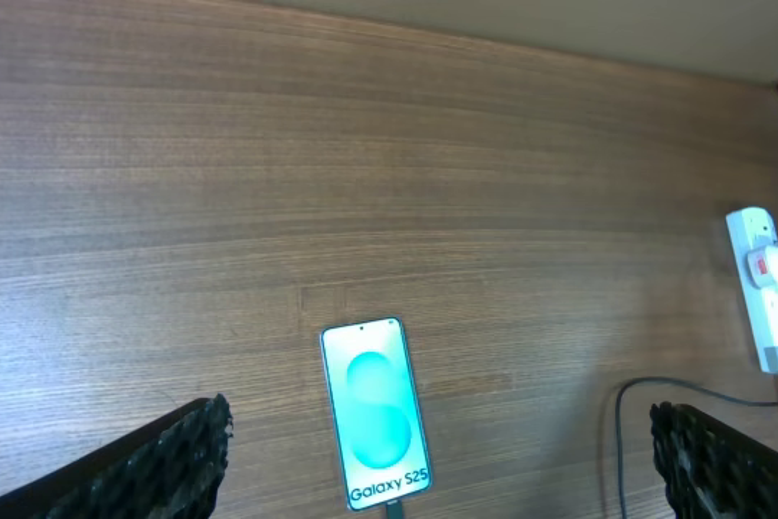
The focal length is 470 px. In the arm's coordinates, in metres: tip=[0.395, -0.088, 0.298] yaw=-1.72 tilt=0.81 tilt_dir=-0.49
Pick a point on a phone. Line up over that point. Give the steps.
Phone: pixel (363, 348)
Where the gripper would land: (319, 406)
Error right in the image ≈ 0.031 m
Error up in the image ≈ 0.047 m
Image right, in the arm's axes = (cos(yaw), sin(yaw)) = (cos(-1.72), sin(-1.72)) = (-0.149, -0.989)
Image up, in the arm's axes = (-sin(yaw), cos(yaw)) = (0.989, -0.149)
Move = error right × image right + error up × image up = 0.031 × (-0.149, -0.989) + 0.047 × (0.989, -0.149) = (0.042, -0.038) m
New position = tip + move = (0.395, -0.088) + (0.042, -0.038) = (0.437, -0.126) m
Distance to move = √(0.042² + (-0.038)²) = 0.057 m
Lined up before moving (within 0.02 m)? 0.057 ≥ 0.02, so no
